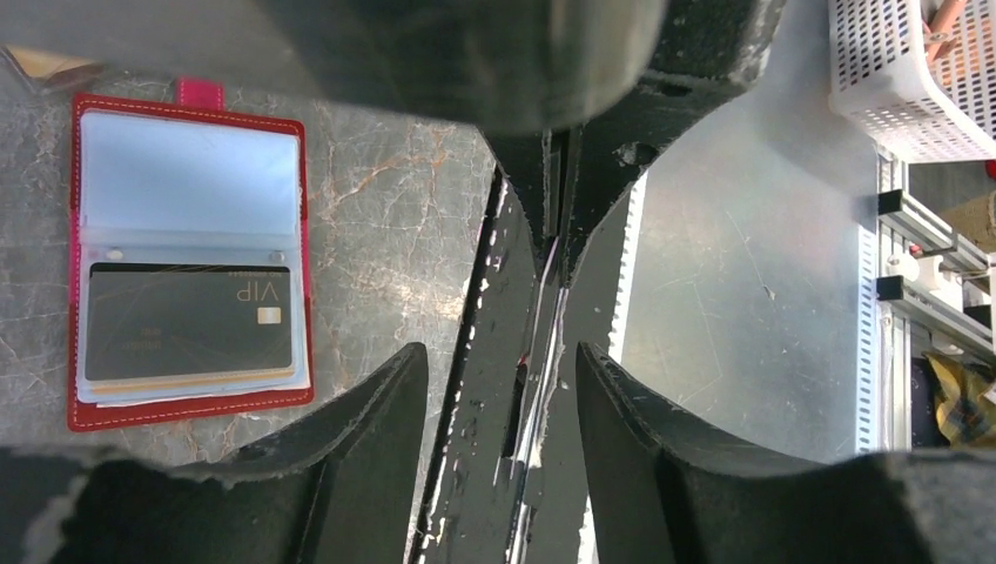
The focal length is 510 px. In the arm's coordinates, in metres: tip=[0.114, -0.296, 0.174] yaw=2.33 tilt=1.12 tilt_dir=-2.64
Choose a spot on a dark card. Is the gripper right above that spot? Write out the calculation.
Dark card: pixel (184, 317)
Where the gripper would land: (368, 360)
Offset right in the picture ~ -0.092 m
Offset up in the picture ~ 0.020 m
Picture right, in the arm's axes = (cos(yaw), sin(yaw)) = (cos(2.33), sin(2.33)) = (-0.688, 0.725)
Picture up, in the arm's axes = (-sin(yaw), cos(yaw)) = (-0.725, -0.688)
Move = offset right * picture right + offset up * picture up = -0.092 * (-0.688, 0.725) + 0.020 * (-0.725, -0.688) = (0.049, -0.080) m
Goal = tip + move = (0.114, -0.296) + (0.049, -0.080) = (0.163, -0.376) m
Length of the move = sqrt(0.049**2 + (-0.080)**2) = 0.094 m
Lined up (within 0.02 m)? 0.094 >= 0.02, so no
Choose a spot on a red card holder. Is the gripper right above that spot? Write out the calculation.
Red card holder: pixel (92, 417)
Where the gripper would land: (368, 360)
Offset right in the picture ~ -0.125 m
Offset up in the picture ~ -0.026 m
Picture right, in the arm's axes = (cos(yaw), sin(yaw)) = (cos(2.33), sin(2.33)) = (-0.688, 0.725)
Picture up, in the arm's axes = (-sin(yaw), cos(yaw)) = (-0.725, -0.688)
Move = offset right * picture right + offset up * picture up = -0.125 * (-0.688, 0.725) + (-0.026) * (-0.725, -0.688) = (0.105, -0.073) m
Goal = tip + move = (0.114, -0.296) + (0.105, -0.073) = (0.219, -0.369) m
Length of the move = sqrt(0.105**2 + (-0.073)**2) = 0.128 m
Lined up (within 0.02 m)? 0.128 >= 0.02, so no
